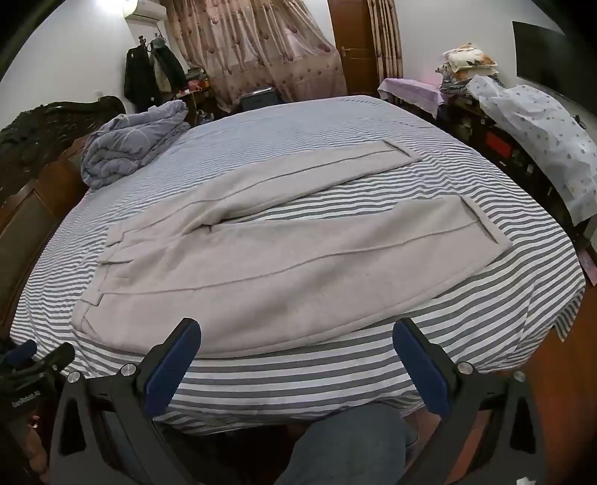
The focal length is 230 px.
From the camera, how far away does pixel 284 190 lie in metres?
0.434

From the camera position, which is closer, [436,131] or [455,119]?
[436,131]

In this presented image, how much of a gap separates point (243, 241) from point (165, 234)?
17.6cm

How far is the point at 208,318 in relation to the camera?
0.877 feet

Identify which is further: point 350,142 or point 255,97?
point 255,97

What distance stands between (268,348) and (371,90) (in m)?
3.804

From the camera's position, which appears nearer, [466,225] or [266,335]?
[266,335]

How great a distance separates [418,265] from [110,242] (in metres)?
0.604

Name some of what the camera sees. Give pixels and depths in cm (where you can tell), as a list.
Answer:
- rolled blue-grey quilt [130, 141]: 77.5 cm
- pants [238, 257]: 33.2 cm
- headboard [33, 209]
- bed [335, 123]: 75.9 cm

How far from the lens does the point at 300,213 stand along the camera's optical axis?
0.386 m

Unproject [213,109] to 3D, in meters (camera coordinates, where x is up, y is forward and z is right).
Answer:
(2.082, 2.690, -1.195)

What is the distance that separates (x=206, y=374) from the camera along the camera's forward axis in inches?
9.14

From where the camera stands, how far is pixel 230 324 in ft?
0.850

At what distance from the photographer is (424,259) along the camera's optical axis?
28.2 cm

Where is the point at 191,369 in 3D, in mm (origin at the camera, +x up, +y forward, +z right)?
(-144, 236, -130)

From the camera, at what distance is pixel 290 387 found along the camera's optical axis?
0.217 metres

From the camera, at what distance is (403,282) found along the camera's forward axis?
266mm

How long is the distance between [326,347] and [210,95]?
352.5 centimetres
